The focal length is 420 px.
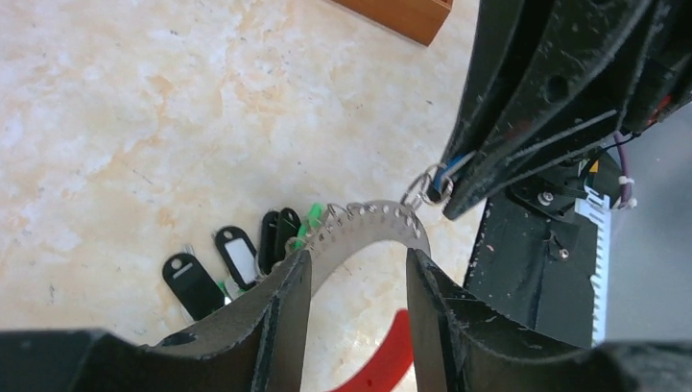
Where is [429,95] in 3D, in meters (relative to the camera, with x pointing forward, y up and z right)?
(0.415, 0.100, 0.084)

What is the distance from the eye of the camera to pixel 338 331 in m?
0.271

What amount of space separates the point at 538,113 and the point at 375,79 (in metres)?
0.281

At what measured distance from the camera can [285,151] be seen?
32.7cm

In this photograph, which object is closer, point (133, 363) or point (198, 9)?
point (133, 363)

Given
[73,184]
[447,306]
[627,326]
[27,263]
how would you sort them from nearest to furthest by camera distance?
[447,306] → [27,263] → [73,184] → [627,326]

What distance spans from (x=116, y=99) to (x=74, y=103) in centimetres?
2.6

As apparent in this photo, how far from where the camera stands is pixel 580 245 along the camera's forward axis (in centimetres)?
37.2

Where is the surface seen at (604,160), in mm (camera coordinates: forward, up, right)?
(455, 39, 290)

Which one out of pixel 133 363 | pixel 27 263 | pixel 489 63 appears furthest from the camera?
pixel 27 263

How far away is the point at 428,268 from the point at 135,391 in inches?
3.65

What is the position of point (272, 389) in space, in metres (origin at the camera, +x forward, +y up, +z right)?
(0.081, -0.038, -0.015)

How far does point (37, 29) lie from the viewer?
12.19 inches

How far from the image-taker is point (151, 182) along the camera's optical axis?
0.280m

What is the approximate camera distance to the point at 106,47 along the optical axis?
32.1 cm

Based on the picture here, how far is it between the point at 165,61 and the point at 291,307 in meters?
0.295

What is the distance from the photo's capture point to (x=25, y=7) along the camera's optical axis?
1.034 feet

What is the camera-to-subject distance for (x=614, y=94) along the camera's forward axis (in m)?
0.147

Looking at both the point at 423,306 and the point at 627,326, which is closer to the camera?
the point at 423,306

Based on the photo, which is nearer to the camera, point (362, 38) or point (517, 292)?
point (517, 292)

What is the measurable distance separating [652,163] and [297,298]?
20.92 inches

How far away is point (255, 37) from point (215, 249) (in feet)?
0.671

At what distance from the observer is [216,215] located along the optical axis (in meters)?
0.283
